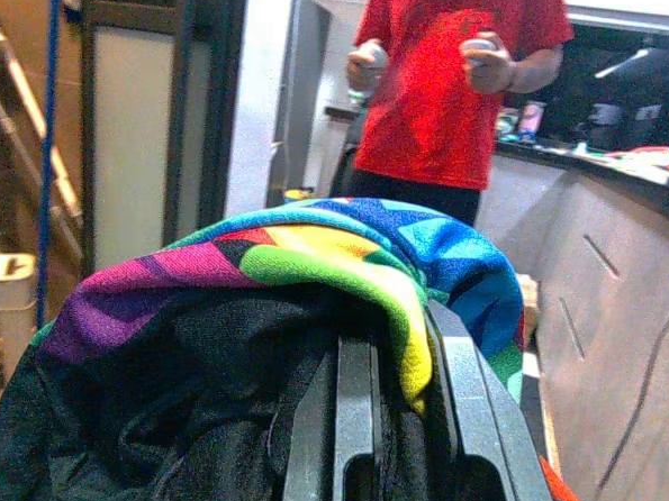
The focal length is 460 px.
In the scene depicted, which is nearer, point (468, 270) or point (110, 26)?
point (468, 270)

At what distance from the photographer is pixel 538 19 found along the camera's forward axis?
101.9 cm

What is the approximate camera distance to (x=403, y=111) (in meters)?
1.118

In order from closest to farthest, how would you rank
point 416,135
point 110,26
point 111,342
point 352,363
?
point 352,363, point 111,342, point 110,26, point 416,135

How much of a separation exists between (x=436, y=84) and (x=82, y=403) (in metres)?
1.095

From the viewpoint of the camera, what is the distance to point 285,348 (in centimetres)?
9.0

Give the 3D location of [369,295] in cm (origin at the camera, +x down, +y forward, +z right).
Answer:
(0.8, 8.2, 0.6)

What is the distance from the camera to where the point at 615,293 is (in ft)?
3.765

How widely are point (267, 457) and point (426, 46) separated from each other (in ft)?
3.722

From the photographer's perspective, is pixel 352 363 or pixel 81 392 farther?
pixel 81 392

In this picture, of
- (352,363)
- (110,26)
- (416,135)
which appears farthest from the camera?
(416,135)

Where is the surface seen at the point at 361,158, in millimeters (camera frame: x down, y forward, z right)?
(-241, 1205, 70)

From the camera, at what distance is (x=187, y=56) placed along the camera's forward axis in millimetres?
925

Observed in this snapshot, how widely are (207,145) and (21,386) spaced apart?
982mm

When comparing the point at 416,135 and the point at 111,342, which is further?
the point at 416,135

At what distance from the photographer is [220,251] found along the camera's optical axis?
3.71 inches

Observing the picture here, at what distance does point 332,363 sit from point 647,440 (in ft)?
3.148

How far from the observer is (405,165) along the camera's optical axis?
3.720 feet

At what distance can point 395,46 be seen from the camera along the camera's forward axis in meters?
1.118

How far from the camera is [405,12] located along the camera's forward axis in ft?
3.535

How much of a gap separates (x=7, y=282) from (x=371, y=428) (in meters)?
1.360

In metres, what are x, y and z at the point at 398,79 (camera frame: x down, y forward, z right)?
(-0.419, 1.116, 0.156)
